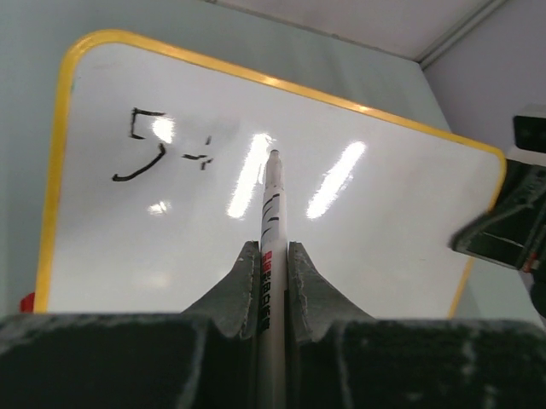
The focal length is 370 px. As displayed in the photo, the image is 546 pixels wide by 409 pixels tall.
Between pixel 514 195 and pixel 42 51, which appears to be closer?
pixel 514 195

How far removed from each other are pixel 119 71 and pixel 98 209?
79 mm

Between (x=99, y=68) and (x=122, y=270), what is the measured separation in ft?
0.39

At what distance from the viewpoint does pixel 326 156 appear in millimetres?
259

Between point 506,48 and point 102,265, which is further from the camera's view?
point 506,48

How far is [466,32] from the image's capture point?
808mm

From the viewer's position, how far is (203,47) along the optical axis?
1.682ft

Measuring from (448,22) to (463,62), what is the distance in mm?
96

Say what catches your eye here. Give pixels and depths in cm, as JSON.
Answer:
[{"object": "marker", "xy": [272, 200], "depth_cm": 14.7}]

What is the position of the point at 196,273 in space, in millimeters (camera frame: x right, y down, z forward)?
(-52, 48, 254)

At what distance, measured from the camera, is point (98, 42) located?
19.1 centimetres

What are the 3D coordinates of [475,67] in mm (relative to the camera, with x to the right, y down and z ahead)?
(452, -305, 801)

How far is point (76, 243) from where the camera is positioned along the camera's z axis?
0.716 ft

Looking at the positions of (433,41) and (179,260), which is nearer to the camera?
(179,260)

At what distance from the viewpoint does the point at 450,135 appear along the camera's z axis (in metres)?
0.30

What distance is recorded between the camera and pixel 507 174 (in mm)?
354

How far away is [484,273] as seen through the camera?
634mm

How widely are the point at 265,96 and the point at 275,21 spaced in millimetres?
473
